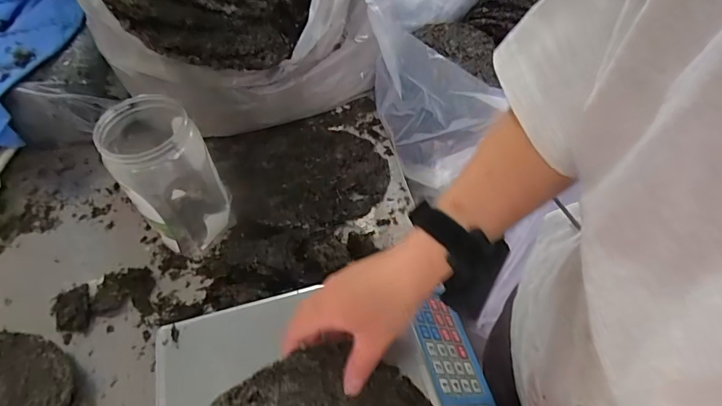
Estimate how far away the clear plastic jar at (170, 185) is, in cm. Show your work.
Endpoints: (116, 104), (216, 237)
Actual size ≈ 23.7 cm
Size in pixels = √((216 - 116)² + (237 - 104)²) = 166 px
Focal length ≈ 450 px
Depth = focal length · actual size / size in pixels = 450 · 23.7 / 166 = 64.2 cm
